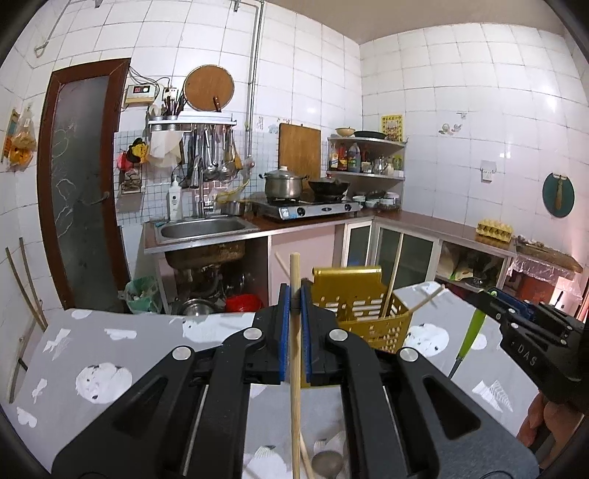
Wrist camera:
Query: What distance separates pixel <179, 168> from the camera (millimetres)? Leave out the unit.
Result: 1274
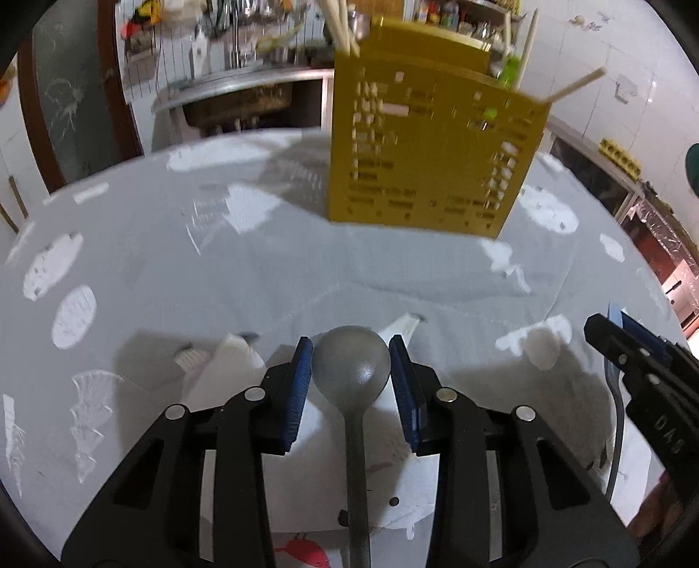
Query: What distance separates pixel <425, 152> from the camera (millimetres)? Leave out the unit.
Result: 162
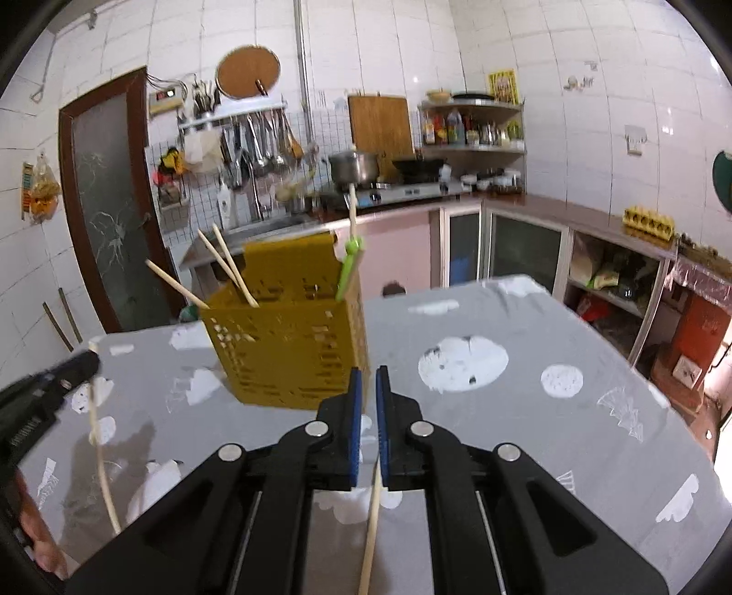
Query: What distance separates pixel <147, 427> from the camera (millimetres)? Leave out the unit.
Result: 247
